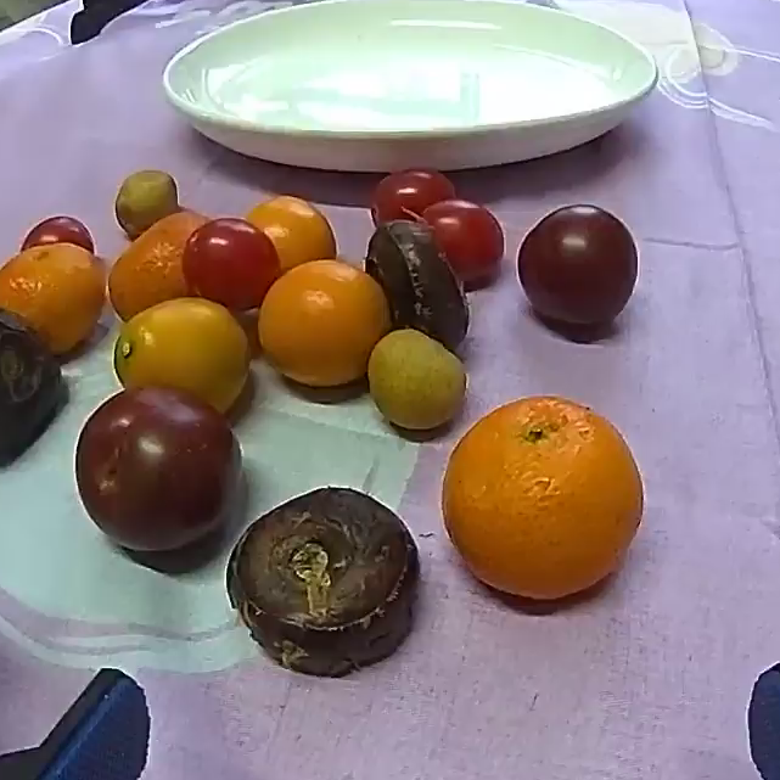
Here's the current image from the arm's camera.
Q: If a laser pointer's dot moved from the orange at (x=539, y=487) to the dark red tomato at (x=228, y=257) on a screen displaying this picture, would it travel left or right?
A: Left.
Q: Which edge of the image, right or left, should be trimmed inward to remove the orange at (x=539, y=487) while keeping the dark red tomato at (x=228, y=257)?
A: Right.
